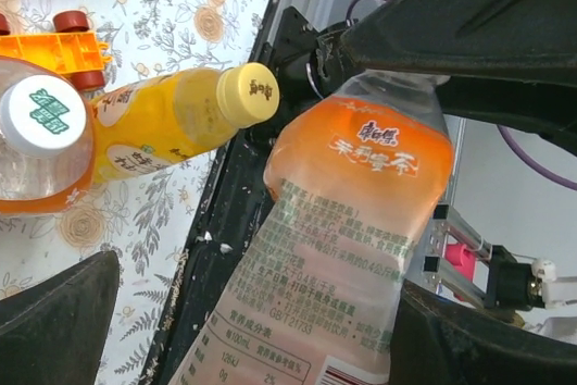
After swapping the white cap located at (42, 115) with the yellow cap located at (248, 91), is the white cap located at (42, 115) on the right or left side of the yellow cap located at (248, 91), as seen by the camera?
Right
If things can only be pushed leftward in the camera's view, which of the yellow cap located at (248, 91) or the white cap located at (42, 115) should be pushed to widen the gap between them?
The white cap
